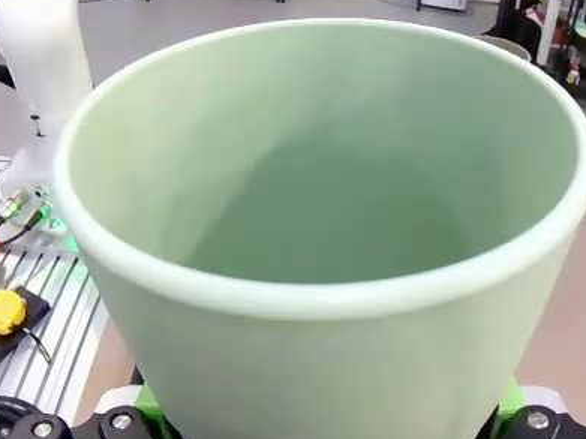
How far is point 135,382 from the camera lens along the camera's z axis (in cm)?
42.2

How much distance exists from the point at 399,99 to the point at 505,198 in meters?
0.032

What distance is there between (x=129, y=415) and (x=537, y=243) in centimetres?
8.1

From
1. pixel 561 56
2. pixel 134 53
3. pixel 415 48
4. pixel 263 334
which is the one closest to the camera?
pixel 263 334

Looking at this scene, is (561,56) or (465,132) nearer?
(465,132)

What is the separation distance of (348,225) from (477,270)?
8.1 centimetres

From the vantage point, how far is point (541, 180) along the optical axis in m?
0.088

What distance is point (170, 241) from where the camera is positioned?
11.8 cm

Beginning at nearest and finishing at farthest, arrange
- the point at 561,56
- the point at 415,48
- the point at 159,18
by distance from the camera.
the point at 415,48
the point at 561,56
the point at 159,18

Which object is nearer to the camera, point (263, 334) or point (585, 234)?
point (263, 334)

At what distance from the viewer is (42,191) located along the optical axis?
2.406 feet

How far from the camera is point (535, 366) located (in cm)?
44.9

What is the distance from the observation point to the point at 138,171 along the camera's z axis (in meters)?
0.104

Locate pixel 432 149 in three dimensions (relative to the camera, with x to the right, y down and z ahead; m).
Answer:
(0.030, -0.015, 0.115)

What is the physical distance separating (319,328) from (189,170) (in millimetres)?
70

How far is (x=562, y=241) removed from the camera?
2.43 inches

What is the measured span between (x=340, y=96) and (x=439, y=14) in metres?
3.829

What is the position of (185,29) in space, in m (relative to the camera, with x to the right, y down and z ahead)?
(-0.683, -1.178, 3.212)

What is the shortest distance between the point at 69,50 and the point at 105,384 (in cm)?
40.2

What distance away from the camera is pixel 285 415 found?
0.068 meters

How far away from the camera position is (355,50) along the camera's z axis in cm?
11.2

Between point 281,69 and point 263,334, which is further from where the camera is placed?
point 281,69

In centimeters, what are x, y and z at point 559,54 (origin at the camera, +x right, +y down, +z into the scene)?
(145.8, -89.4, 263.8)
